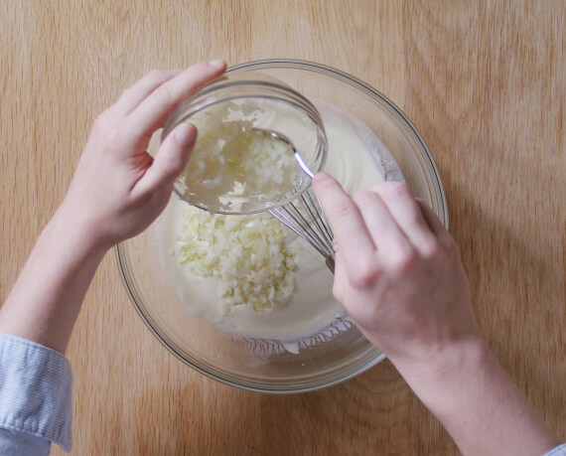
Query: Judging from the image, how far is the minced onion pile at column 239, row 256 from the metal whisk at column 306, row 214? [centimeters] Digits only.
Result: 6.8
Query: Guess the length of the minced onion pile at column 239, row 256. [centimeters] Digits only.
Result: 10.8
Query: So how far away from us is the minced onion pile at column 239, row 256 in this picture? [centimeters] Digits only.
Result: 65.3
